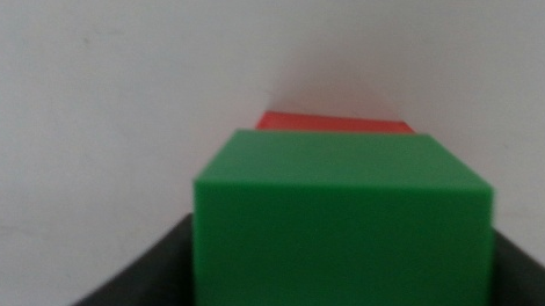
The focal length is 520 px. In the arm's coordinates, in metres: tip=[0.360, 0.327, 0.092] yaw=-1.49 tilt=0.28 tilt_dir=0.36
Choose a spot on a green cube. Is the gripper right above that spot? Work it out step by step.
Green cube: at (342, 242)
Where the gripper would land: (329, 253)
Offset right in the picture ≈ 0.003 m
Offset up in the picture ≈ 0.012 m
Picture right, in the arm's axes = (cos(yaw), sin(yaw)) = (cos(-1.49), sin(-1.49)) = (0.081, -0.997)
Picture up, in the arm's axes = (-sin(yaw), cos(yaw)) = (0.997, 0.081)
Move = offset right * picture right + offset up * picture up = 0.003 * (0.081, -0.997) + 0.012 * (0.997, 0.081) = (0.012, -0.002) m
Target = tip + move = (0.360, 0.327) + (0.012, -0.002) = (0.372, 0.325) m
Length of the move = sqrt(0.012^2 + (-0.002)^2) = 0.012 m
Lined up (within 0.02 m)? 0.012 < 0.02, so yes
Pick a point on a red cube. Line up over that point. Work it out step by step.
Red cube: at (333, 123)
Where the gripper would land: (329, 253)
Offset right in the picture ≈ -0.001 m
Offset up in the picture ≈ 0.023 m
Picture right, in the arm's axes = (cos(yaw), sin(yaw)) = (cos(-1.49), sin(-1.49)) = (0.081, -0.997)
Picture up, in the arm's axes = (-sin(yaw), cos(yaw)) = (0.997, 0.081)
Move = offset right * picture right + offset up * picture up = -0.001 * (0.081, -0.997) + 0.023 * (0.997, 0.081) = (0.023, 0.003) m
Target = tip + move = (0.360, 0.327) + (0.023, 0.003) = (0.383, 0.330) m
Length of the move = sqrt(0.023^2 + 0.003^2) = 0.023 m
Already lined up (within 0.02 m)? 0.023 >= 0.02, so no
